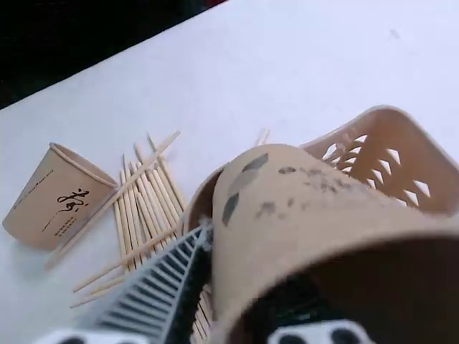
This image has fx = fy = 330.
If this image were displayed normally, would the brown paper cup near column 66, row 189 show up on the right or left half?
left

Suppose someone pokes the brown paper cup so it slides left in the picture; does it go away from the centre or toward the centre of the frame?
away from the centre

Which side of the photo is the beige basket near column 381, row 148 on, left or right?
right

